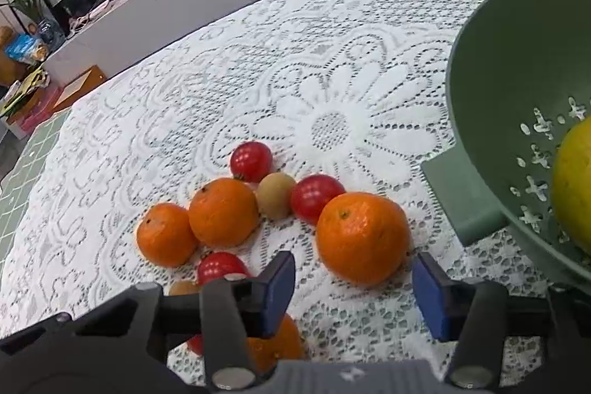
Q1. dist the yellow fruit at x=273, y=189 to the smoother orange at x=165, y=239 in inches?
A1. 3.1 in.

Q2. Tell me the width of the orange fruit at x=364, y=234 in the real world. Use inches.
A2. 1.8 in.

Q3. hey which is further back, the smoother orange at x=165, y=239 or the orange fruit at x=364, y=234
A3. The smoother orange.

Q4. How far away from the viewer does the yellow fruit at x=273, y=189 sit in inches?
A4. 9.4 in.

